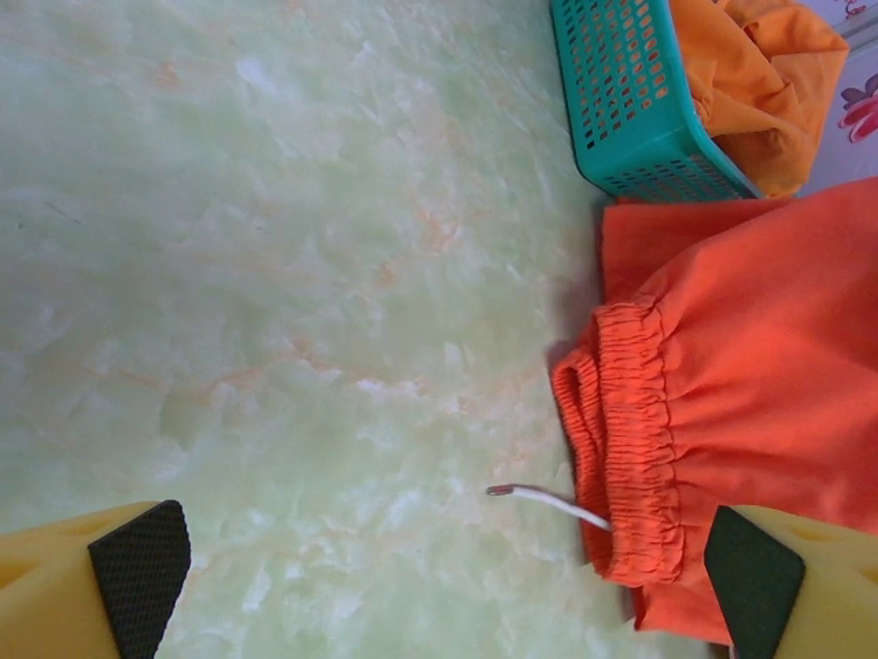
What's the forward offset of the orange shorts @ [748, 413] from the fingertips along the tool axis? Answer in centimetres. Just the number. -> 18.9
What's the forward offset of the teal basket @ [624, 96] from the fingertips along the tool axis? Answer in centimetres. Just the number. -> 37.6
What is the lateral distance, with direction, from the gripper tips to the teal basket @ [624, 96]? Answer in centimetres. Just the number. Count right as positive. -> 13.3
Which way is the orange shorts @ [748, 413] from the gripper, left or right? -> right
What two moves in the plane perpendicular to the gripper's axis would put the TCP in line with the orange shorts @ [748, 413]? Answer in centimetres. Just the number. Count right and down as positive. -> [18.0, 12.8]
